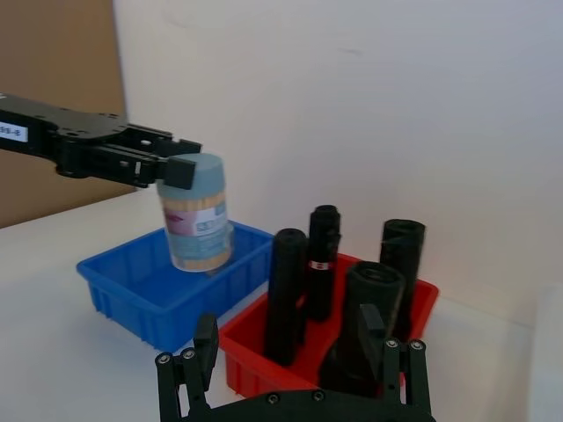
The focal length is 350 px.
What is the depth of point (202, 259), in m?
0.256
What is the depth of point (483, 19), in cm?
41.0
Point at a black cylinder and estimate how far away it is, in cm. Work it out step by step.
Location: (286, 287)
Edges: (267, 295), (300, 297)
Size in pixels = √((300 - 267)² + (297 - 295)²) = 33 px
Physical size ≈ 3.4 cm
Depth = focal length × physical size / size in pixels = 350 × 3.4 / 33 = 36.1 cm
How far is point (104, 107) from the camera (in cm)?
82.2
